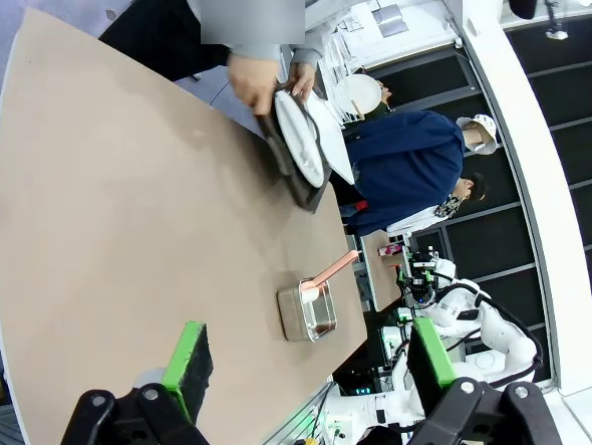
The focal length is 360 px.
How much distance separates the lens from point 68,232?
320 mm

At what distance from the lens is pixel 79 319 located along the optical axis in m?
0.31

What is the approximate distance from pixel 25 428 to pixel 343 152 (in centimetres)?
184.9

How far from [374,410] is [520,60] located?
4.19 m

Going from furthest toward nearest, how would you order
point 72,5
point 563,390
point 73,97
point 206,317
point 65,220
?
1. point 563,390
2. point 72,5
3. point 206,317
4. point 73,97
5. point 65,220

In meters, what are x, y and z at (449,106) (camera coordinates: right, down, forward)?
(1.800, -1.372, 3.909)

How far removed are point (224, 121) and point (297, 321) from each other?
41.3 centimetres

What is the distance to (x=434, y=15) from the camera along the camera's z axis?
3.63m

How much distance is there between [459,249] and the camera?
12.791ft

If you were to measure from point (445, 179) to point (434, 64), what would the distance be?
2.86 m

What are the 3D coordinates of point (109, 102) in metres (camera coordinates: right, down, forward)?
(-0.240, -0.154, 0.411)

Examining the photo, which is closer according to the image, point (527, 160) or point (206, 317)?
point (206, 317)

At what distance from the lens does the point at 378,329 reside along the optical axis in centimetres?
208.3

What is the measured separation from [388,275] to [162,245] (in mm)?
2332

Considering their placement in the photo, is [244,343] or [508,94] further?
[508,94]

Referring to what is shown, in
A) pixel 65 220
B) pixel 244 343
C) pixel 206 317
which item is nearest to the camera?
pixel 65 220

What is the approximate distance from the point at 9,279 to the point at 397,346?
2305 mm

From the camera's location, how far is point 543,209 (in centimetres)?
335.5

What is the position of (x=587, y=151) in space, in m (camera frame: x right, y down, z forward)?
(3.259, -0.817, 3.104)

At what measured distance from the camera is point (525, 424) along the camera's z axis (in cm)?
7.4

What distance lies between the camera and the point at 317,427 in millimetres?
1007

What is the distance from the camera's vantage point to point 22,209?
0.27 meters

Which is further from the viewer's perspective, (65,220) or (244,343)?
(244,343)
